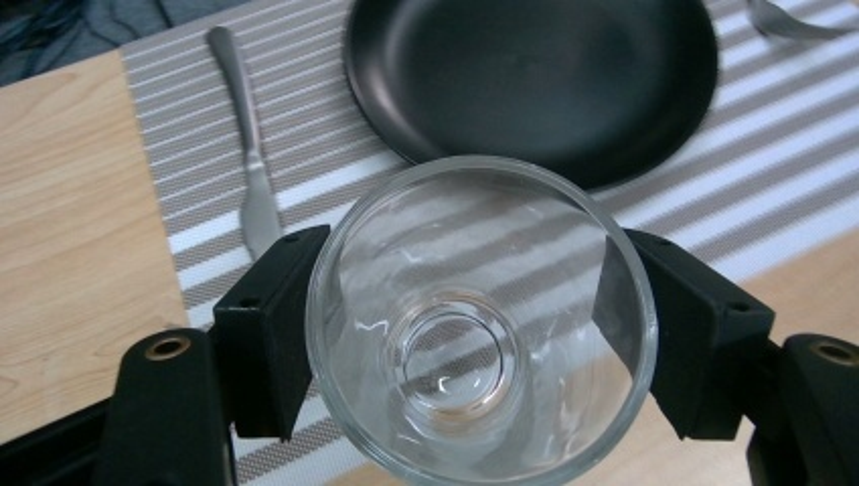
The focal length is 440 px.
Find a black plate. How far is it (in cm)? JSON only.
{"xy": [564, 86], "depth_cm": 26.0}
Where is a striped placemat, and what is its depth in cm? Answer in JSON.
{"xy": [750, 197], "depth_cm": 24.1}
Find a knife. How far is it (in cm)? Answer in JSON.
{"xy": [258, 215], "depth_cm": 24.3}
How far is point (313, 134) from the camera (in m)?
0.26
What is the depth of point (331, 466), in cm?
20.2
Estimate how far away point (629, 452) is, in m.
0.20
